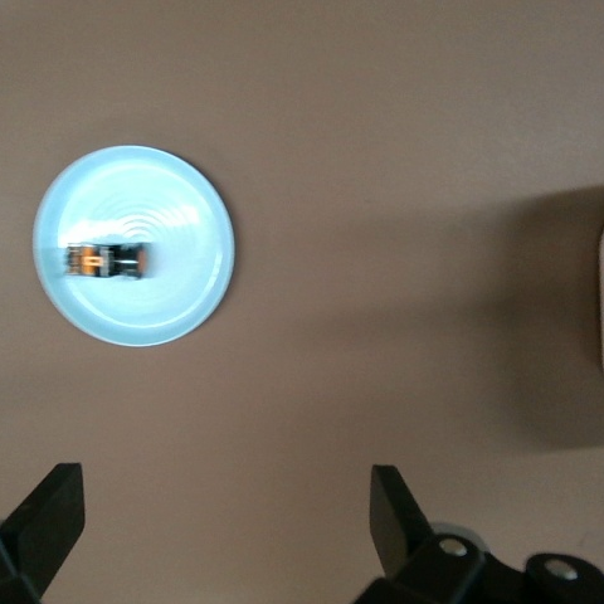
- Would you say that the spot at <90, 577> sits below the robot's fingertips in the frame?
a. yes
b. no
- a. yes
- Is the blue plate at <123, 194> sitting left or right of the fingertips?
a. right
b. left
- b. left
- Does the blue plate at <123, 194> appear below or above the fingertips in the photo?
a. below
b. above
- b. above
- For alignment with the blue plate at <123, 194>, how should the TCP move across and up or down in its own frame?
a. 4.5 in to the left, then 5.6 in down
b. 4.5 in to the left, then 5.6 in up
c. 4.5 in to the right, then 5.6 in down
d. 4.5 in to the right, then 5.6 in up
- b. 4.5 in to the left, then 5.6 in up
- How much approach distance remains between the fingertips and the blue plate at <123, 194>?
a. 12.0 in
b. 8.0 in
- a. 12.0 in
